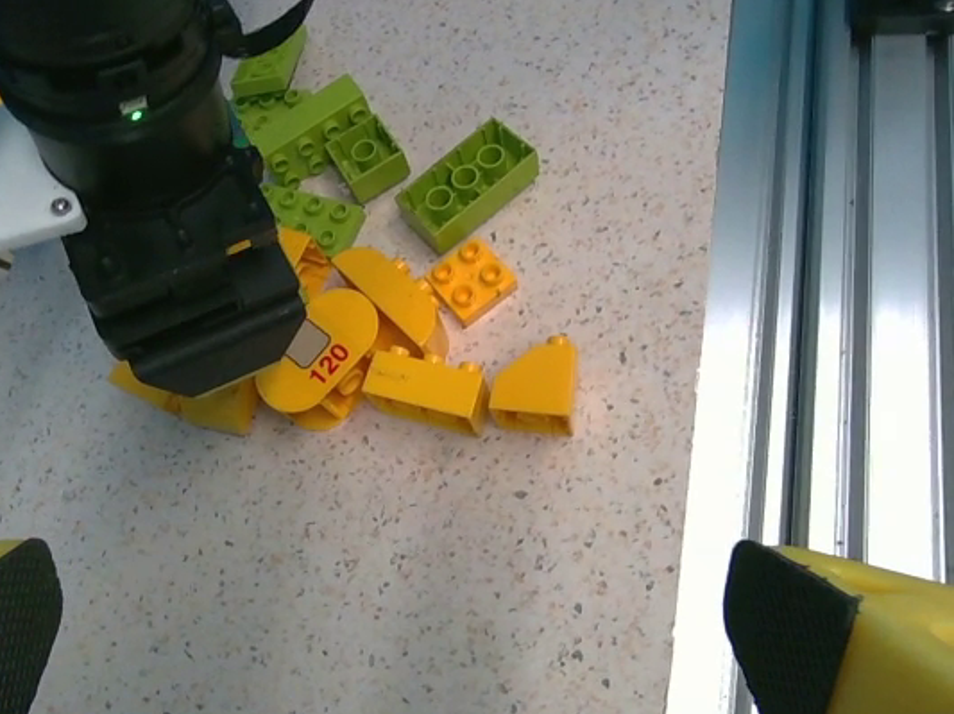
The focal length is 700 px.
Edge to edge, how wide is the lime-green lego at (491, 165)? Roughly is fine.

Approximately 4 centimeters.

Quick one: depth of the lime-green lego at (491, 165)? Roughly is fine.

Approximately 34 centimeters.

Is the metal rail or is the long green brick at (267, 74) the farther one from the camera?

The long green brick.

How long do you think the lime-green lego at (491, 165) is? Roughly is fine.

Approximately 7 centimeters.

